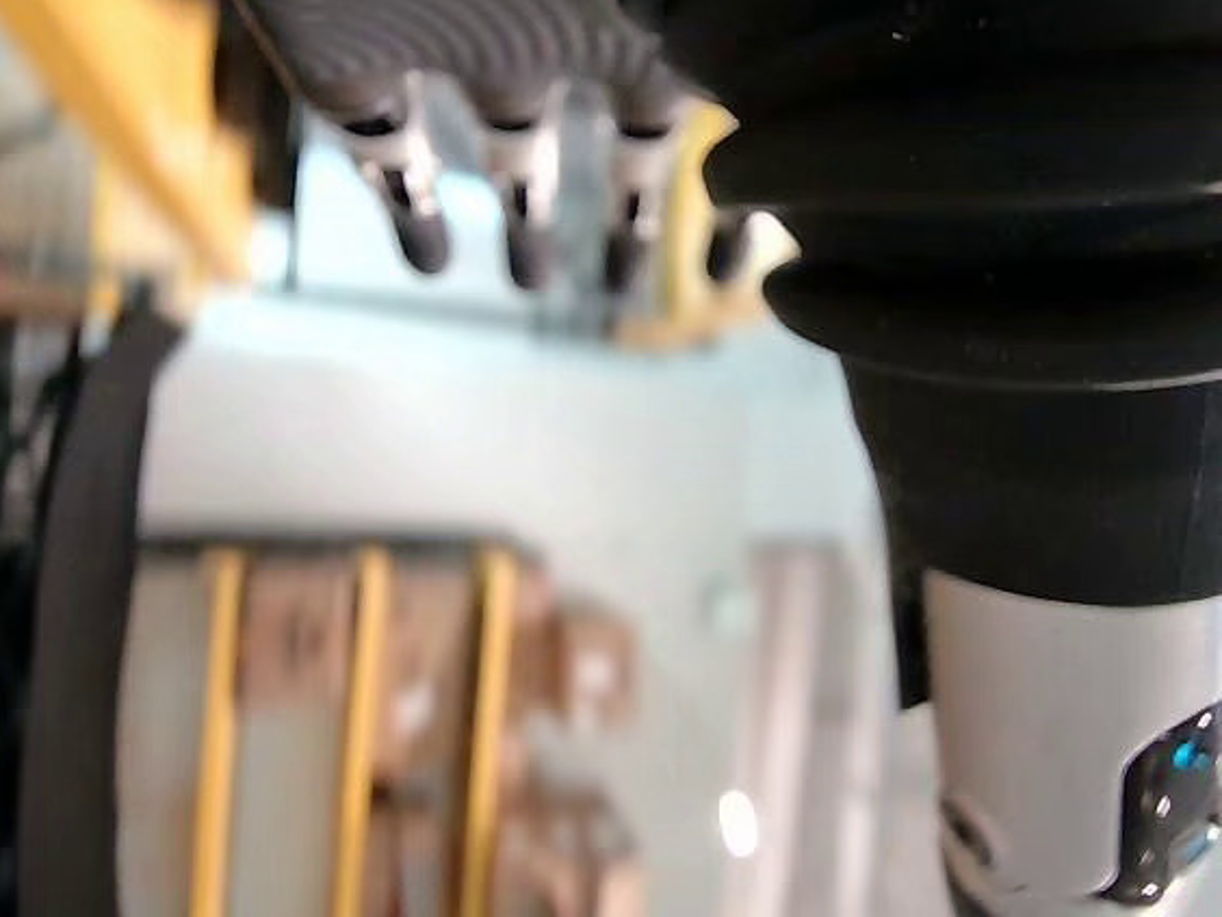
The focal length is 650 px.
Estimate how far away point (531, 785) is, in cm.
143.2
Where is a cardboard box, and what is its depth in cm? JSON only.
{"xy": [300, 601], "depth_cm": 122.3}
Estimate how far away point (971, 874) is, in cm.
7.3
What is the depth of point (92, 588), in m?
0.97
